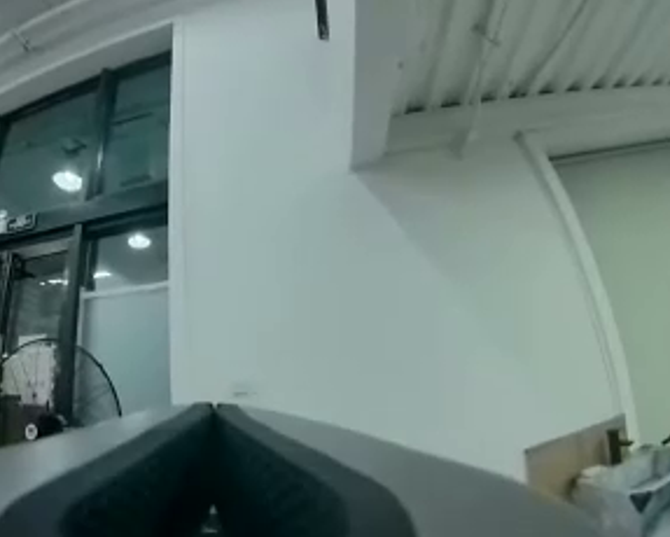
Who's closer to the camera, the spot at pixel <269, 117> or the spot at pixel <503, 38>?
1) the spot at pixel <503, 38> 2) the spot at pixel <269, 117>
1
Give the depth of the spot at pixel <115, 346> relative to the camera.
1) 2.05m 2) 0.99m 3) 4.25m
1
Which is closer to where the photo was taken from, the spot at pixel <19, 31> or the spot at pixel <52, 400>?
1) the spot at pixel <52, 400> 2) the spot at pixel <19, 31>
1
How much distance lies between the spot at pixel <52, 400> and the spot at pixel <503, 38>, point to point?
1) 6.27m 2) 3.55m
2
